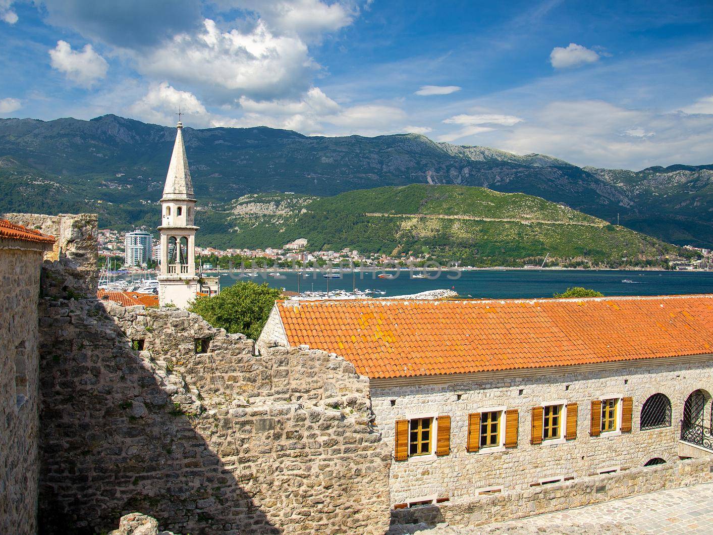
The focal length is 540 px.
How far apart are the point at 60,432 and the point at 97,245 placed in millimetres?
3523

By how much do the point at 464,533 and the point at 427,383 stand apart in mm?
4385

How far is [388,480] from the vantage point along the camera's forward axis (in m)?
8.15

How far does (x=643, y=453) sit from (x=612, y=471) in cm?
131

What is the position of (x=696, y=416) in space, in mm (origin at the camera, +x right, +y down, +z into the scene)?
(11373, 5004, 18336)

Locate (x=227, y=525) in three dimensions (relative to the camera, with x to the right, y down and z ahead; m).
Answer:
(-1.80, 3.58, 7.44)

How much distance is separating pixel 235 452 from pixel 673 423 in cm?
1567

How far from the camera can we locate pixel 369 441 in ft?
26.3

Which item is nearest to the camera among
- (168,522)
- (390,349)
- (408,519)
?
(168,522)

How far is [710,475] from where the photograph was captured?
1411 centimetres

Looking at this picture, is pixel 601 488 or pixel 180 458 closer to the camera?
pixel 180 458

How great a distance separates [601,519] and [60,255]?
12.0 metres

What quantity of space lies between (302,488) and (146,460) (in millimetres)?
2211

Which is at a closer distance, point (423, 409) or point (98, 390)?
point (98, 390)

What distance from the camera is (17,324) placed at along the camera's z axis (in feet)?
18.8

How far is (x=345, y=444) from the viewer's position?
25.9 feet

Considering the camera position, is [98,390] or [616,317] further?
[616,317]

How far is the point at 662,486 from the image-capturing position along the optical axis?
13410mm

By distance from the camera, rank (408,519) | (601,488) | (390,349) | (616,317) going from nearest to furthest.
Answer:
(408,519) → (601,488) → (390,349) → (616,317)

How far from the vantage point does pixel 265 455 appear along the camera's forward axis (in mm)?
7559

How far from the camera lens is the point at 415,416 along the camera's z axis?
555 inches

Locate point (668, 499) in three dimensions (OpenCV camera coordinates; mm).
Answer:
(7360, 5493, 12906)

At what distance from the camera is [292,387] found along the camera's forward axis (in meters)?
9.74
